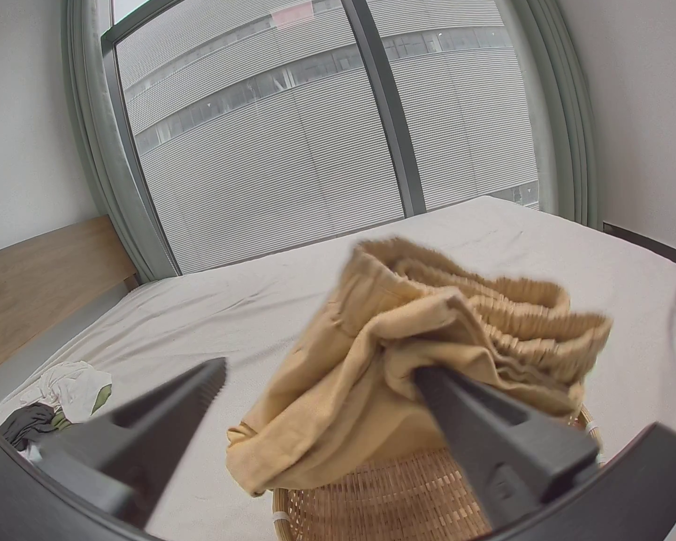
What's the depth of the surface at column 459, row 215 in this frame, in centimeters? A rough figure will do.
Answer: 90
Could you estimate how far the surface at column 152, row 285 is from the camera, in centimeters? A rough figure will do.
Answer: 112
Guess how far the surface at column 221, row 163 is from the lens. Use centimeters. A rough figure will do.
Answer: 107
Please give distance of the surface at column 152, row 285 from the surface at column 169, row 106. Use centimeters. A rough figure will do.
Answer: 99
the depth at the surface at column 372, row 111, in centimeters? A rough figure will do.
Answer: 100
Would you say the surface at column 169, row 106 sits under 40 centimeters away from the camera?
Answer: nope
